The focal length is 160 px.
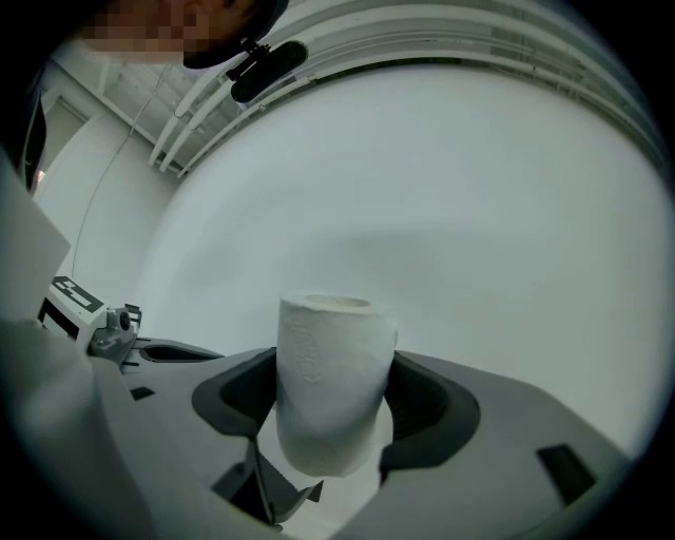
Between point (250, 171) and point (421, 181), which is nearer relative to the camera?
point (421, 181)

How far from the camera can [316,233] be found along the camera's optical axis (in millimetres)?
221

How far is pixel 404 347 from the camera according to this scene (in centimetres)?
14.3

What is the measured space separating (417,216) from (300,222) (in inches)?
6.62

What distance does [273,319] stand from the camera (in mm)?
203

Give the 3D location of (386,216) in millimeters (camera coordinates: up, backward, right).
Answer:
(68, -193, 62)

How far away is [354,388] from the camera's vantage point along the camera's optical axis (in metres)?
0.075

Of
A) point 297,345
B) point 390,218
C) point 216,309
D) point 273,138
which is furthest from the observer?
point 273,138

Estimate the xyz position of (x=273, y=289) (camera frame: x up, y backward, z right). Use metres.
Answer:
(-0.028, -0.217, -0.092)

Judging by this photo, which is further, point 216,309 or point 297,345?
point 216,309

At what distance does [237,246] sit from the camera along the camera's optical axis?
281mm

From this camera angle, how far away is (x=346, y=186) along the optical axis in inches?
9.13

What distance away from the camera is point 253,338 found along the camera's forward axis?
0.205 meters

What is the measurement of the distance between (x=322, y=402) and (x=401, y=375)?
0.048 metres

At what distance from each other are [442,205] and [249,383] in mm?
251

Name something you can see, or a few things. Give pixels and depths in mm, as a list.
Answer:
- toilet paper roll (331, 374): 73 mm

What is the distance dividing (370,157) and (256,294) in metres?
0.292

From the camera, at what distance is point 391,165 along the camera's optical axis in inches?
8.55
